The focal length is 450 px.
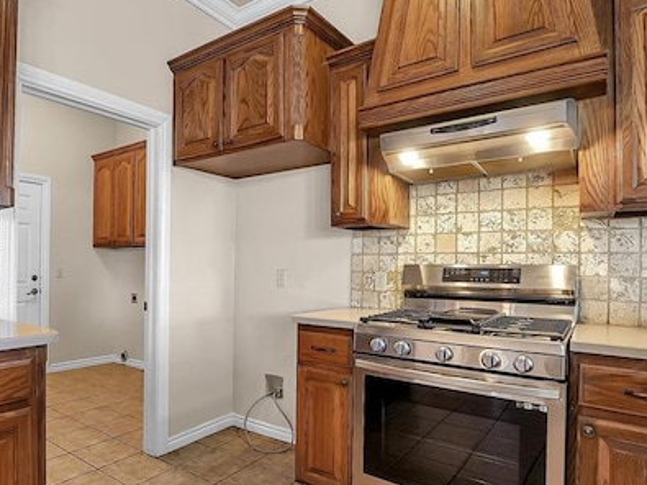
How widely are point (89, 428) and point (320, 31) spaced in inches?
121

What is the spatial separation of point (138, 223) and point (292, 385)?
2.45 meters

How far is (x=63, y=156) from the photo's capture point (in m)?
4.65

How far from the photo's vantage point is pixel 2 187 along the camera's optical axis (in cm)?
159

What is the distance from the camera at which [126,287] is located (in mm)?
4905

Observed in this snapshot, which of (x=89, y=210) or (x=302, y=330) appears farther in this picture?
(x=89, y=210)

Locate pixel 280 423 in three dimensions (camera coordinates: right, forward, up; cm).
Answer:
(-31, 307, -127)

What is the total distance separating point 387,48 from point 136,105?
1460 millimetres

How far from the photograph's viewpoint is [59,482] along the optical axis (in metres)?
2.22

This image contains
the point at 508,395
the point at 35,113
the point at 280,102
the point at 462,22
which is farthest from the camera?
the point at 35,113

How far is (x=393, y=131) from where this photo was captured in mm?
2269

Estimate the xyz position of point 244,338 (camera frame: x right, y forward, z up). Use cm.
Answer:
(-60, 325, -72)

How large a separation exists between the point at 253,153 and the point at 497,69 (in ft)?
4.30

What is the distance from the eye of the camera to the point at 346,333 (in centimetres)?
214

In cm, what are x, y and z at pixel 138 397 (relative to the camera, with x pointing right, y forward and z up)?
(-167, 377, -140)

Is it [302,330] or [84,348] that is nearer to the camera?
[302,330]

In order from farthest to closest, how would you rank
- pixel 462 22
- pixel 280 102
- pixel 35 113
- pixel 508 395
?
pixel 35 113
pixel 280 102
pixel 462 22
pixel 508 395

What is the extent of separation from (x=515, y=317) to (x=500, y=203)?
58cm

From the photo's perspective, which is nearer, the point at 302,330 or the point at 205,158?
the point at 302,330

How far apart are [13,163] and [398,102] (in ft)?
5.57

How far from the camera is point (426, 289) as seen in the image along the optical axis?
8.28 ft

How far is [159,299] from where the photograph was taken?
2.75 m

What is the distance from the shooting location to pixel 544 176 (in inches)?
92.8
